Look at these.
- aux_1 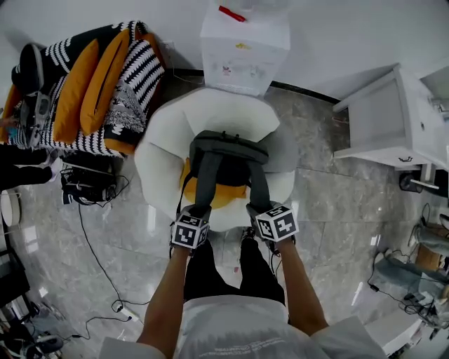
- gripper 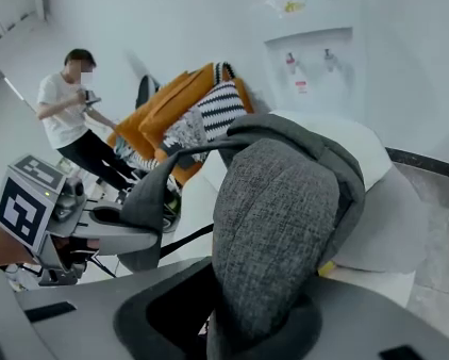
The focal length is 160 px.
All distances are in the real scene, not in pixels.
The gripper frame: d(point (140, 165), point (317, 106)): 122 centimeters
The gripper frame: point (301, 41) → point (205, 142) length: 53 centimeters
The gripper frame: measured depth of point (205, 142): 72 centimeters
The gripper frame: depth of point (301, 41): 32 centimeters
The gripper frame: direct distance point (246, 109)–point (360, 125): 70 centimeters
